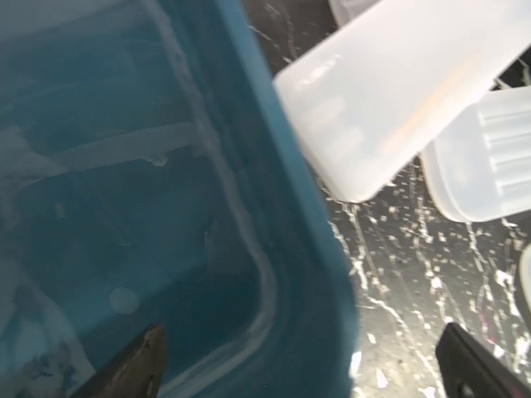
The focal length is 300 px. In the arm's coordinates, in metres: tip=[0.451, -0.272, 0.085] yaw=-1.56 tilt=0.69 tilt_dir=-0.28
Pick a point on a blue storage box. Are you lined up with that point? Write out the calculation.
Blue storage box: pixel (106, 199)
Spot straight below the gripper: (278, 299)
Gap right in the picture ≈ -0.086 m
Gap up in the picture ≈ 0.047 m
Picture right, in the arm's axes = (cos(yaw), sin(yaw)) = (cos(-1.56), sin(-1.56)) = (0.011, -1.000)
Picture up, in the arm's axes = (-sin(yaw), cos(yaw)) = (1.000, 0.011)
Move = gap right * picture right + gap up * picture up = -0.086 * (0.011, -1.000) + 0.047 * (1.000, 0.011) = (0.046, 0.087) m
Target = tip + move = (0.451, -0.272) + (0.046, 0.087) = (0.497, -0.185) m
Length of the move = sqrt(0.046^2 + 0.087^2) = 0.098 m
Lined up (within 0.02 m)? 0.098 >= 0.02, so no
